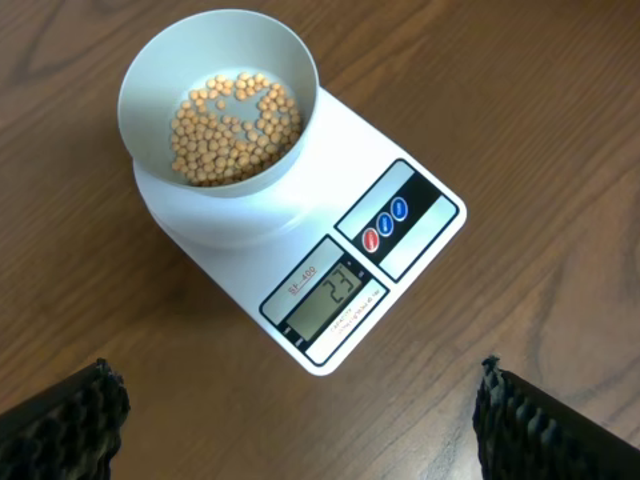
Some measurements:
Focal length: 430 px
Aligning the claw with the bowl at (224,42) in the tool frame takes 52 mm left and 64 mm up.
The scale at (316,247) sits 194 mm from the gripper's fingertips.
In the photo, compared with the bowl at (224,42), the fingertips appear lower.
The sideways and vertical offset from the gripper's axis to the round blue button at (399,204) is 64 mm right and 35 mm down.
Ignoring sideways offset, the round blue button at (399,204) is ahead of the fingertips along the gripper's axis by 202 mm.
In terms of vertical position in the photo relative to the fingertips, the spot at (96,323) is further up.
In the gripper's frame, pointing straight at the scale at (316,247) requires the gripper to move down.
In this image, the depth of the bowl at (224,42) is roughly 280 mm.
